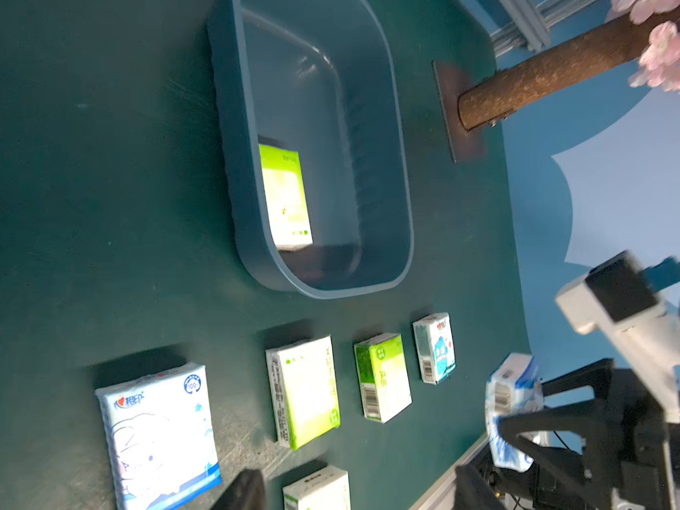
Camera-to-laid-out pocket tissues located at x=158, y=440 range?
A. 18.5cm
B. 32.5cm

A. 18.5cm

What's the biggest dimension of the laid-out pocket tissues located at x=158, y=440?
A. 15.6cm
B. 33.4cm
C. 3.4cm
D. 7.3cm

D. 7.3cm

